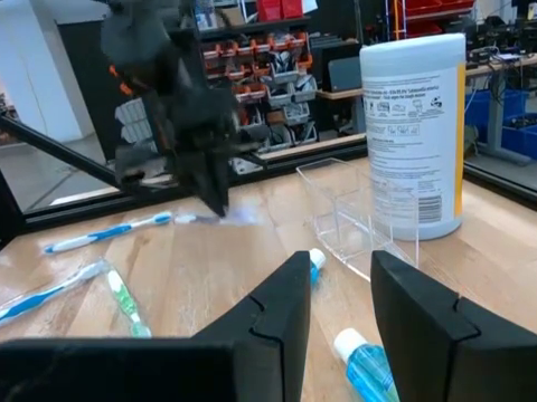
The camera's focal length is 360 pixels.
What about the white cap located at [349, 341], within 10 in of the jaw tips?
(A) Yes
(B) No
A
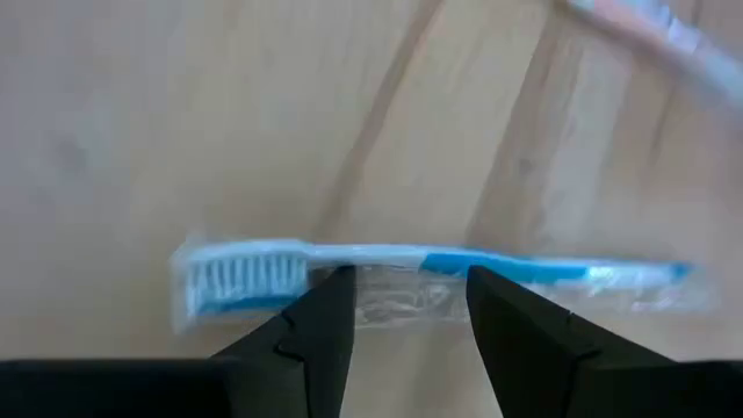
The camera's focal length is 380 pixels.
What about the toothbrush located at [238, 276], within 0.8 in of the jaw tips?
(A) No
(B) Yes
A
